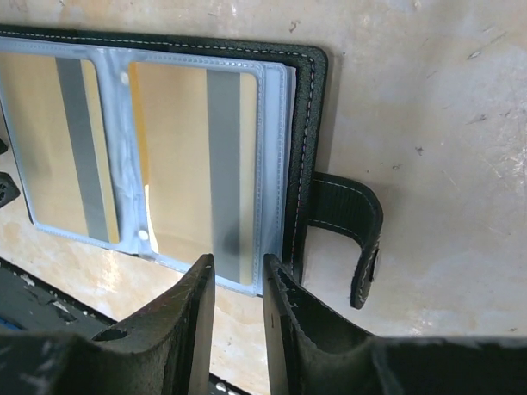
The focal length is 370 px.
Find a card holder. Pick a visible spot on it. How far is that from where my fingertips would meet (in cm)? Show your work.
Where the fingertips would meet: pixel (239, 260), depth ≈ 14.9 cm
Card holder: pixel (164, 124), depth ≈ 14.1 cm
Ahead = object depth - fingertip depth = 14.1 - 14.9 = -0.8 cm
Right of the fingertips ≈ -2.8 cm
Down from the fingertips ≈ -5.3 cm
Straight-line distance = √(ahead² + right² + down²) = √((-0.8)² + (-2.8)² + (-5.3)²) = 6.0 cm
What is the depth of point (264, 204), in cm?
13.7
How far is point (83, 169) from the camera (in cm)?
16.8
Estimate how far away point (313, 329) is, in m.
0.08
